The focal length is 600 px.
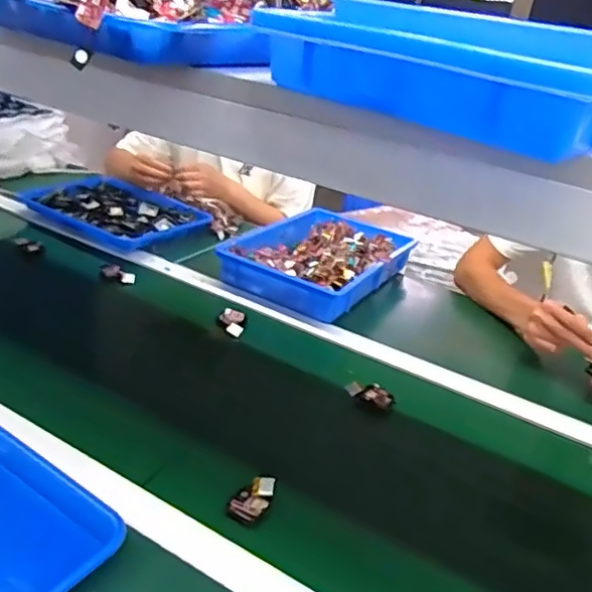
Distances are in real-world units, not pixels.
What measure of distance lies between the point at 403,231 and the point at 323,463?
34.25 inches

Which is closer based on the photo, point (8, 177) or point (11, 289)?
point (11, 289)

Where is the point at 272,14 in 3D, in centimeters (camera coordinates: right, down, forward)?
(-1.3, -15.9, 34.2)

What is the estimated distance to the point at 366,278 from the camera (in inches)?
38.63

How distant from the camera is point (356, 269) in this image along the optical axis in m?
1.019

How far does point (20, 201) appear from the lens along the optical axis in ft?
3.816

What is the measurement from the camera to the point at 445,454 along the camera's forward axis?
32.29 inches

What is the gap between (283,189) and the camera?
4.291 feet

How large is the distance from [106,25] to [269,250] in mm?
761

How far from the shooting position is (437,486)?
2.677 ft

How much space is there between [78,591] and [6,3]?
452 mm

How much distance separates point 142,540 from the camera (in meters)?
0.524

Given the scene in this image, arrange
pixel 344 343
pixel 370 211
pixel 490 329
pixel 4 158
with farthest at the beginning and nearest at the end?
1. pixel 370 211
2. pixel 4 158
3. pixel 490 329
4. pixel 344 343

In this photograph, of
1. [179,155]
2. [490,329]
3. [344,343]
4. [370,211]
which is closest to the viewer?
[344,343]

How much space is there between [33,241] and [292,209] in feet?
1.754

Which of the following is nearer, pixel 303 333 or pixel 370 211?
pixel 303 333

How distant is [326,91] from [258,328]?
0.572m

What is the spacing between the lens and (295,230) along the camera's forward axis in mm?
1195

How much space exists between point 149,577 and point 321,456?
0.314 meters

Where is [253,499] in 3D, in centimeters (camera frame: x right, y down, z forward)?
(-4.3, 20.6, 61.2)

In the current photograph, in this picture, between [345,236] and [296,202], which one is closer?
[345,236]

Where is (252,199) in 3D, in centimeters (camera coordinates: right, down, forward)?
(-9.2, -20.1, 126.6)

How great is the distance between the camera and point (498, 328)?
108.2 cm
